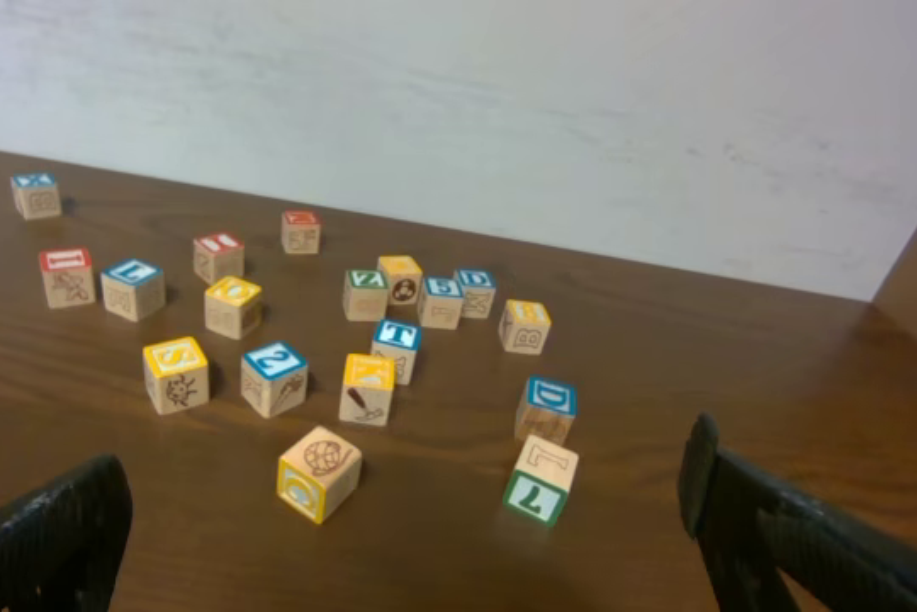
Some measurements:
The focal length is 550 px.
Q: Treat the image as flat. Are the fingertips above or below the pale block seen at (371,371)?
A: below
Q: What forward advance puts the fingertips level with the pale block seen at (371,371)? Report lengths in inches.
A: 8.5 inches
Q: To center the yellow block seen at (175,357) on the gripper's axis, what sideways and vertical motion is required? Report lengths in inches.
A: 5.2 inches left, 3.5 inches down
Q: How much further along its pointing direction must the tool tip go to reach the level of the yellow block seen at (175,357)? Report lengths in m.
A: 0.203 metres
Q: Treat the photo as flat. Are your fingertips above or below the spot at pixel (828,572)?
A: above
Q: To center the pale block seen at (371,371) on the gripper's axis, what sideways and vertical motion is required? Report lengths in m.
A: 0.021 metres left, 0.106 metres down
